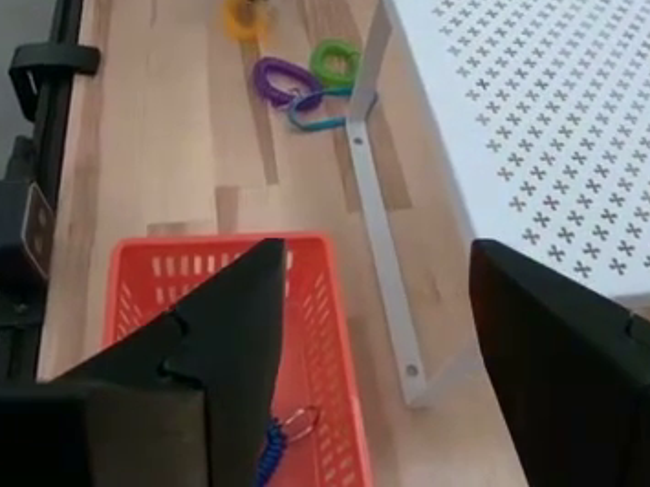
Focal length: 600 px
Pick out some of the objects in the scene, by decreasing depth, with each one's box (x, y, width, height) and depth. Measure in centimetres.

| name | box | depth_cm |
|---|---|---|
| green ring | [309, 38, 52, 50] | 50.1 |
| purple ring | [253, 57, 69, 55] | 47.0 |
| red plastic basket | [104, 234, 268, 253] | 31.9 |

